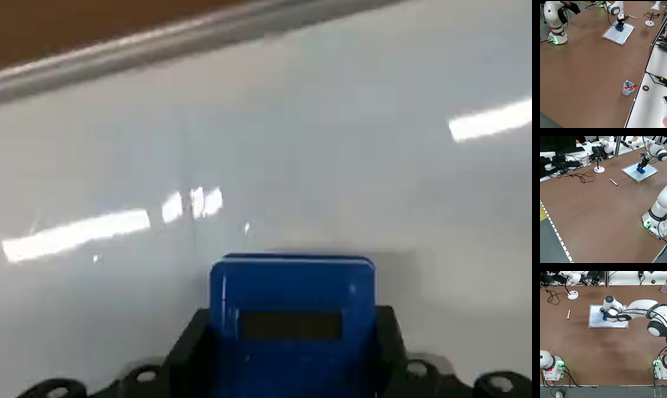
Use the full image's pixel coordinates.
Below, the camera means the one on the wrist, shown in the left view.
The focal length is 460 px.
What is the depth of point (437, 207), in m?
0.178
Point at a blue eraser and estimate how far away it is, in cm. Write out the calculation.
Location: (292, 330)
Opposite edges: (220, 348), (367, 349)
Apparent span = sqrt((367 - 220)**2 + (349 - 348)**2) = 147 px
Real span ~ 4.1 cm
Depth = focal length * real span / apparent span = 460 * 4.1 / 147 = 12.8 cm
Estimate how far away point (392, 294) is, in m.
0.177
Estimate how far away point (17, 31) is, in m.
0.219
